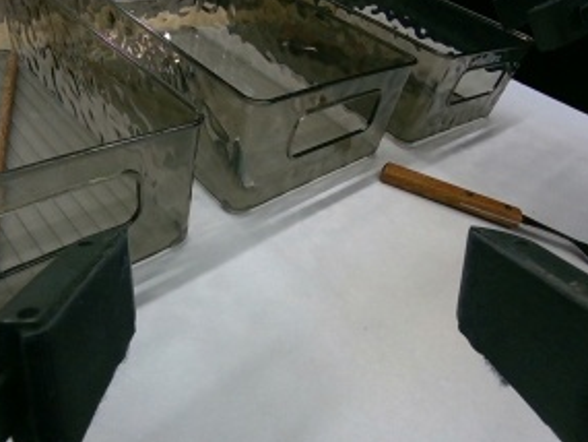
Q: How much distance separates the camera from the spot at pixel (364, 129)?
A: 31.5 cm
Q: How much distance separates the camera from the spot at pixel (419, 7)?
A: 47.5 cm
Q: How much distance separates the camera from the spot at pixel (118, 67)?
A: 23.2 cm
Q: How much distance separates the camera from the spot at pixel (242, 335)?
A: 20.7 cm
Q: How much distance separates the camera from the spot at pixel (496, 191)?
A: 35.8 cm
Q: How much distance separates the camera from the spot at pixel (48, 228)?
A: 22.4 cm
